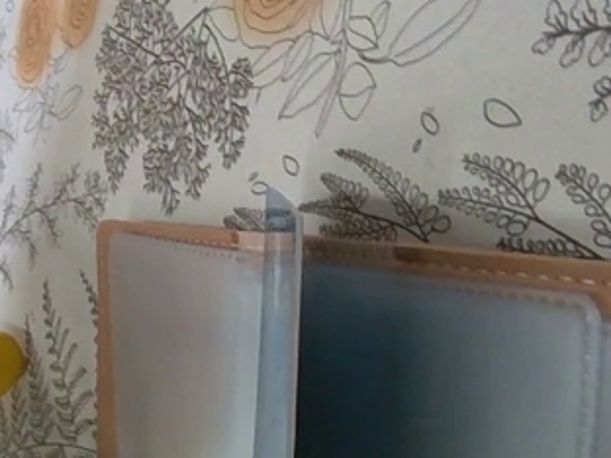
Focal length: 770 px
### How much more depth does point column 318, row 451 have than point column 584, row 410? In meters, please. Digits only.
0.037

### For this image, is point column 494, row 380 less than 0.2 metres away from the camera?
yes

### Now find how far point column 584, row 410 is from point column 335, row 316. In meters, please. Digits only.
0.047

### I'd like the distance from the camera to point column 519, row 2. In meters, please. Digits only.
0.108

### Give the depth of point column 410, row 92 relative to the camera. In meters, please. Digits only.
0.123

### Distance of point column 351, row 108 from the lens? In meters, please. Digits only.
0.133

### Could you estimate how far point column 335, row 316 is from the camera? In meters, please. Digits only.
0.128

